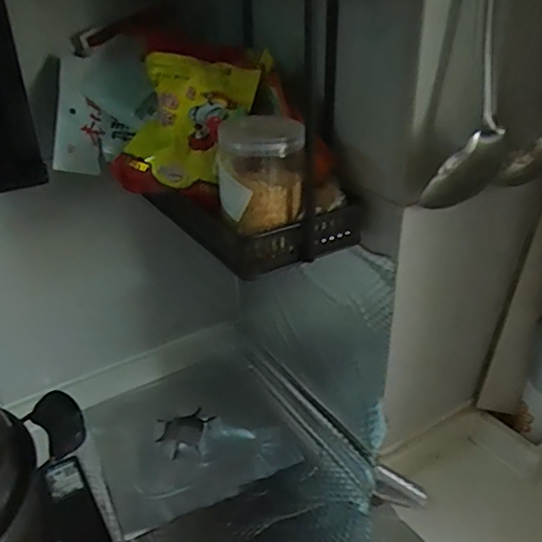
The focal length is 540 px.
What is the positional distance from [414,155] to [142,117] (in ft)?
1.07

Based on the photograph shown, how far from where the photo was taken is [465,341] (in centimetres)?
74.8

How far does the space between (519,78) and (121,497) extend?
71.3 centimetres

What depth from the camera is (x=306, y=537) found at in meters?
0.70

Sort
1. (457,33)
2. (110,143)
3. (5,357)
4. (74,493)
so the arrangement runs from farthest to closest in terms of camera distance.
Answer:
(5,357) > (74,493) > (110,143) > (457,33)

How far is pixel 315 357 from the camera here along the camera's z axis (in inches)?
32.28

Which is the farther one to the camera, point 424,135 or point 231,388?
point 231,388

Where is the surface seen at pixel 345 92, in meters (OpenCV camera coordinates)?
(0.080, -0.192, 0.581)

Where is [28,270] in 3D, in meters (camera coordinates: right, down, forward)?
(-0.381, -0.001, 0.849)

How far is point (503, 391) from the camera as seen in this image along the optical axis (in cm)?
79.5

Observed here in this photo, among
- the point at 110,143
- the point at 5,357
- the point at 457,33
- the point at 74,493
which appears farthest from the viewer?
the point at 5,357

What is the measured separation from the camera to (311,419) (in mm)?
834

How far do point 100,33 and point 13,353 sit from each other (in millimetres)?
575

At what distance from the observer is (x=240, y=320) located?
997mm

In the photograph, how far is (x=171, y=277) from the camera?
103.0 cm

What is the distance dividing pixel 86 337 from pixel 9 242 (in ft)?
1.04

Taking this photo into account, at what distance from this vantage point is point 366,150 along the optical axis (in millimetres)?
577

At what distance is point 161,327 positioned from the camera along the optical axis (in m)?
1.09

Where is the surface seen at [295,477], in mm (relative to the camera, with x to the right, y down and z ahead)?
(35, 296, 775)

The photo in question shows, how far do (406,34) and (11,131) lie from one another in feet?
1.40

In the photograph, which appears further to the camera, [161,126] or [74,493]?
[74,493]

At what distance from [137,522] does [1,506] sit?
0.990 feet
